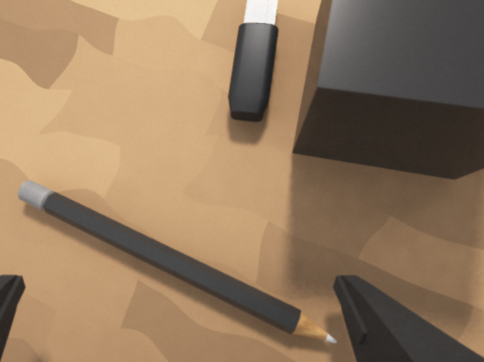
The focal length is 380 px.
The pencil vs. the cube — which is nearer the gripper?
pencil

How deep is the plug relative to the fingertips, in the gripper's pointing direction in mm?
58

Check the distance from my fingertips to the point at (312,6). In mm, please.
120

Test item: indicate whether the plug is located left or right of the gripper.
right

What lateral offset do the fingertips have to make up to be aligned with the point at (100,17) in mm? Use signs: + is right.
-35

